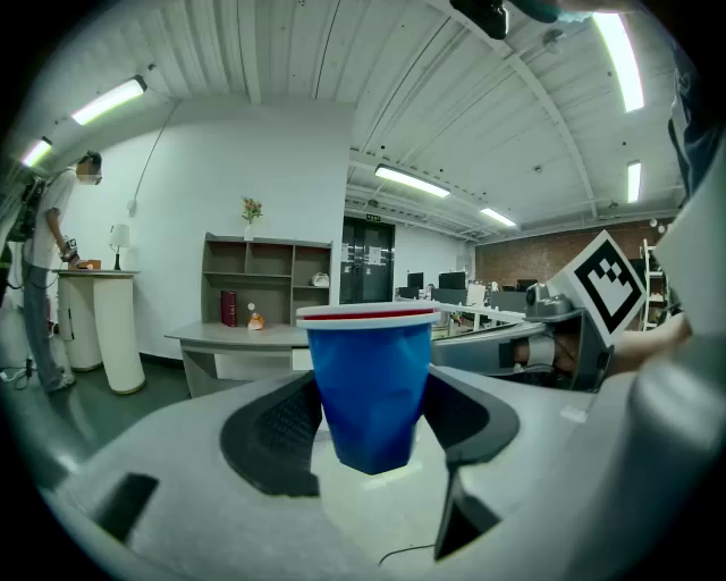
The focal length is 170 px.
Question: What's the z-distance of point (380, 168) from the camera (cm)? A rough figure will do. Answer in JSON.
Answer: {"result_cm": 186}

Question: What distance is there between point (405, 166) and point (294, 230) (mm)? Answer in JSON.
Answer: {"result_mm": 2240}

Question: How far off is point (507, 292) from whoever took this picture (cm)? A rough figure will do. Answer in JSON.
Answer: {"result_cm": 184}

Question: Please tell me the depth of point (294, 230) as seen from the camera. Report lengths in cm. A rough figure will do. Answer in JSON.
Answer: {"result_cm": 119}

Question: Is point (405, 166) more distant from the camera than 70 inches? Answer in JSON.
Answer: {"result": true}

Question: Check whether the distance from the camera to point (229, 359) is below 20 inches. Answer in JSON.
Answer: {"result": false}

